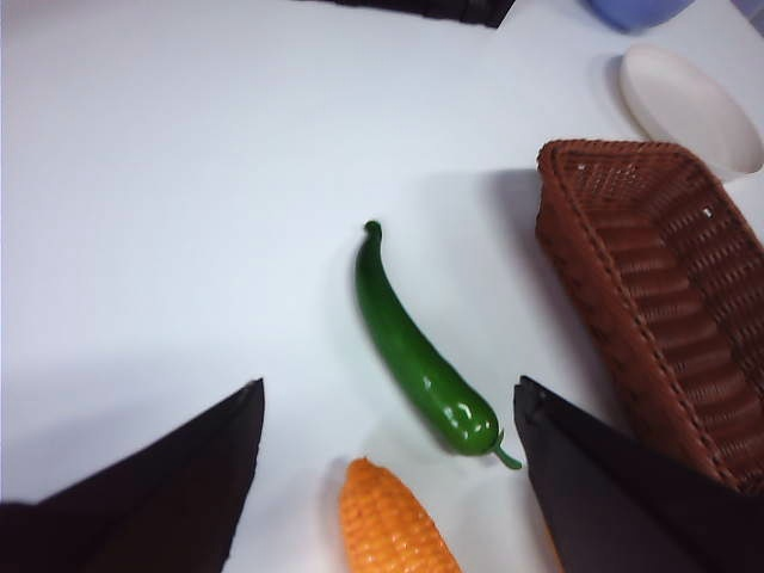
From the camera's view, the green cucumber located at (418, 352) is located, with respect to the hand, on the right.
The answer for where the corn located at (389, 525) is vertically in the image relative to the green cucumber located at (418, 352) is down.
